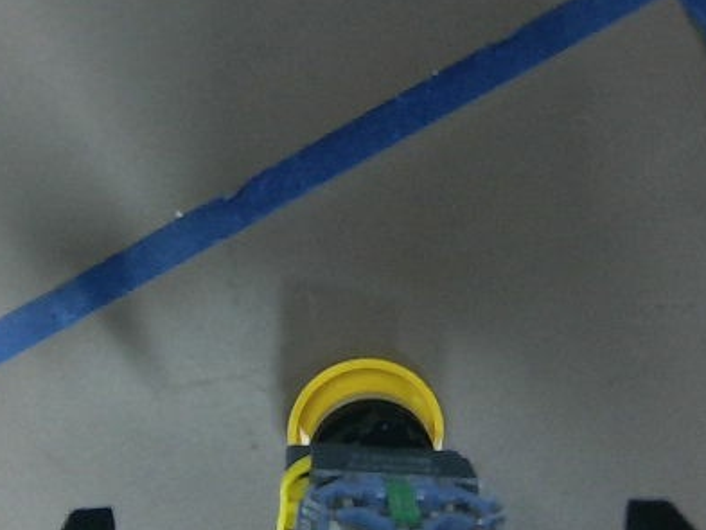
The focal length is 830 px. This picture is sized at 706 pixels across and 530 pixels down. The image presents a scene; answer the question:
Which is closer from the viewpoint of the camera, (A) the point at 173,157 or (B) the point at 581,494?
(A) the point at 173,157

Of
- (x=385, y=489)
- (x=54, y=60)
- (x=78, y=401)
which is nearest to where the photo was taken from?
(x=385, y=489)

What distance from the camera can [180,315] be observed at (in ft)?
0.668

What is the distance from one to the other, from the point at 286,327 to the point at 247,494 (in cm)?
4.6

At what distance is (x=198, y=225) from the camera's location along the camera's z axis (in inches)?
7.83

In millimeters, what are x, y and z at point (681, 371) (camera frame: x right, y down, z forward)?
(84, 27, 219)

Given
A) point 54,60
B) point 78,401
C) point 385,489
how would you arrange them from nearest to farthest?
point 385,489
point 54,60
point 78,401

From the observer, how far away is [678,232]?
0.210 metres

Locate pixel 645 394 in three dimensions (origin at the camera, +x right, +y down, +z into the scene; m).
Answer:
(0.075, 0.033, 0.220)

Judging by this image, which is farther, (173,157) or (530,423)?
(530,423)

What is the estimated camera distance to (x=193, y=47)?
189 millimetres

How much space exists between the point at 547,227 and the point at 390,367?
0.052 m

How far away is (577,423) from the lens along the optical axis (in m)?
0.221

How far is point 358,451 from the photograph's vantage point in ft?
0.579

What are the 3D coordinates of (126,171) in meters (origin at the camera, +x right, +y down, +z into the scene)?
(-0.054, -0.022, 0.194)

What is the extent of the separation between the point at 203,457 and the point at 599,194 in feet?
0.389

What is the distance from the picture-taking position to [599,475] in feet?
0.738

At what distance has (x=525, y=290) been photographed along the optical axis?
0.210 m

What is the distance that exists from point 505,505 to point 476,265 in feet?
0.217

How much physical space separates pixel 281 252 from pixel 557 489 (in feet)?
0.317

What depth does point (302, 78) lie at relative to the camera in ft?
0.633

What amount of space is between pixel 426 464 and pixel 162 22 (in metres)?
0.114

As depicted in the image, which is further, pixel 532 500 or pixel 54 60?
pixel 532 500
